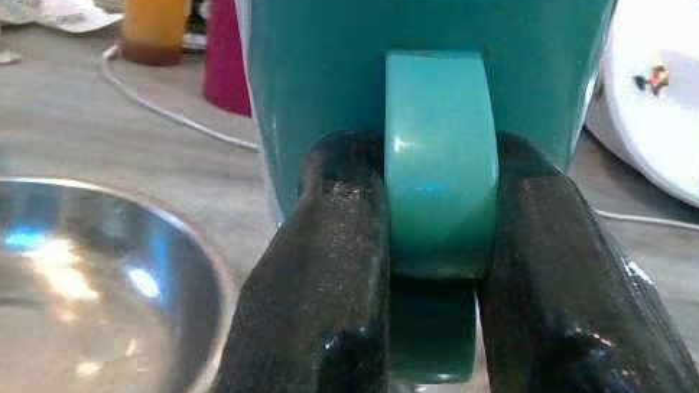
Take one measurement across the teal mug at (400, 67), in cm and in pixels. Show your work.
Actual size ≈ 6.6 cm
Edge pixels: (245, 51), (589, 87)
Size in the image = √((589 - 245)² + (87 - 51)²) = 346 px
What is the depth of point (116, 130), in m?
0.373
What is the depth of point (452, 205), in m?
0.072
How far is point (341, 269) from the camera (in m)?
0.062
